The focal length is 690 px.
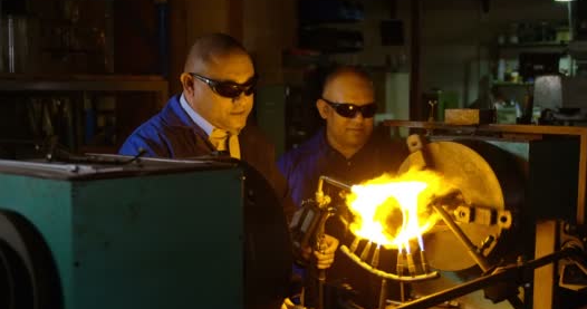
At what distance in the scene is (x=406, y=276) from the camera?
64.7 inches

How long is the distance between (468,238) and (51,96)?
229cm

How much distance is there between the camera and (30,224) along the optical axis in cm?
101

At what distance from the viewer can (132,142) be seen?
2.20m

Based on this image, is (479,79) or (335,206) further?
(479,79)

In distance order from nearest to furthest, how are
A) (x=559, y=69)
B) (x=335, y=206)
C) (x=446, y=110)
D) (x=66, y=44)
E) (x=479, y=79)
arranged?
(x=335, y=206)
(x=446, y=110)
(x=66, y=44)
(x=559, y=69)
(x=479, y=79)

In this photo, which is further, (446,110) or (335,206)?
(446,110)

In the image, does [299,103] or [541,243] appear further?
[299,103]

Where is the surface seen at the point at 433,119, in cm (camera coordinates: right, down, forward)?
(43, -10, 212)

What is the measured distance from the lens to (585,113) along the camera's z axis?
18.2ft

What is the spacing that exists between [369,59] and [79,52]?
22.9ft

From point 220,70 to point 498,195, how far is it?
3.08 ft

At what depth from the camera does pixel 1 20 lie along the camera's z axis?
2.99 metres

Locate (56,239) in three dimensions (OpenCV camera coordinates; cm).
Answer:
(-33, 12, 97)

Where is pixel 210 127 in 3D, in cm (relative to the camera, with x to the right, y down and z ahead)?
(-27, -9, 229)

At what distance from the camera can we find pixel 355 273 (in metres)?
2.42

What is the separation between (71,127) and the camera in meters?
3.34

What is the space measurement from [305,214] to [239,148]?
94cm

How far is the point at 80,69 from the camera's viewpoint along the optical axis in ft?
10.6

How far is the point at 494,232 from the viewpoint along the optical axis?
1698 mm

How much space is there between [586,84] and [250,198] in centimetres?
496

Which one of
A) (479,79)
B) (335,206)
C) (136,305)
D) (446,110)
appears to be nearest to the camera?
(136,305)

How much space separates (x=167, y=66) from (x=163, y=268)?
266 centimetres
